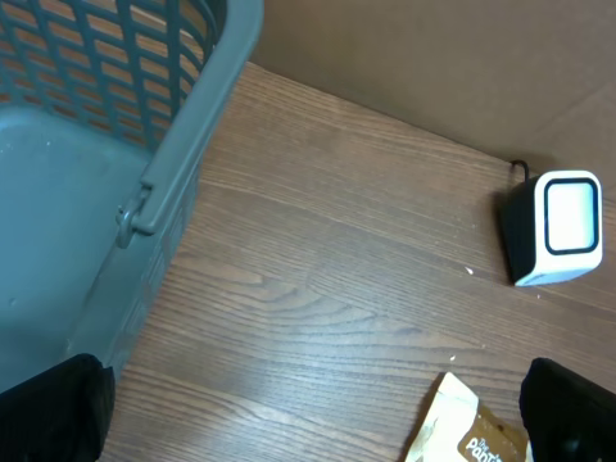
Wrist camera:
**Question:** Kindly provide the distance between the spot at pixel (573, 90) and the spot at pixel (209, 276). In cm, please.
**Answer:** 43.2

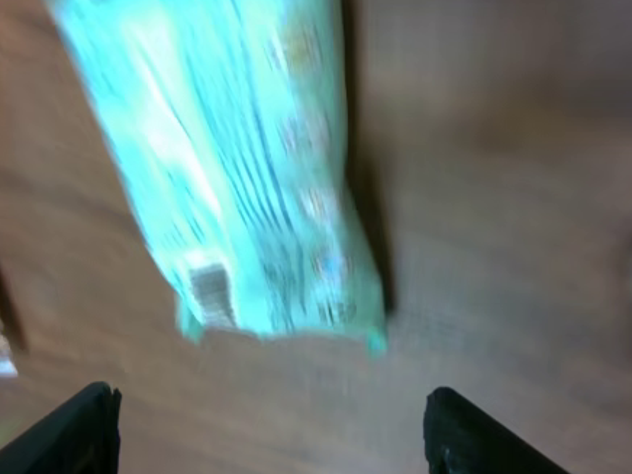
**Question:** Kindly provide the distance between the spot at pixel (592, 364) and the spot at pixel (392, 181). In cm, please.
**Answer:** 8.2

